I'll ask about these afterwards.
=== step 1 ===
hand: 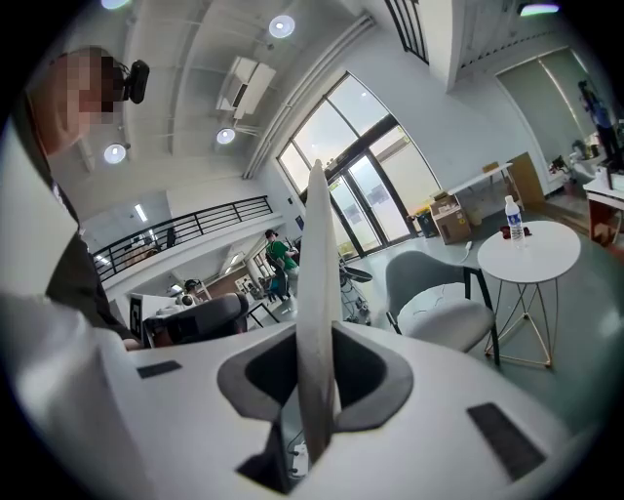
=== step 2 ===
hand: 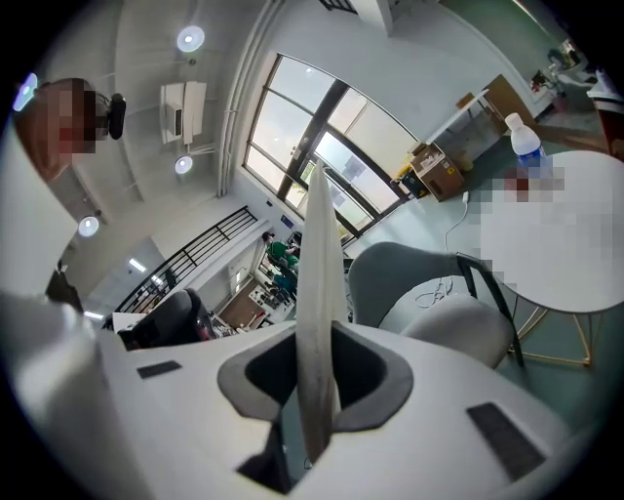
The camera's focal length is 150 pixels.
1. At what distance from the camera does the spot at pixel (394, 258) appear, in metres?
0.55 metres
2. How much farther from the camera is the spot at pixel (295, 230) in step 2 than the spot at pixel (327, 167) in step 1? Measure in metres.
0.81 metres
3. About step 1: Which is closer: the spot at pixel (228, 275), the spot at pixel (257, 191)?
the spot at pixel (257, 191)
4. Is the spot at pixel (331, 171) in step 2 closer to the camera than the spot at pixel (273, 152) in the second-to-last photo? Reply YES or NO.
YES
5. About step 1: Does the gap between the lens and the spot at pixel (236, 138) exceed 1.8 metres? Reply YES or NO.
YES
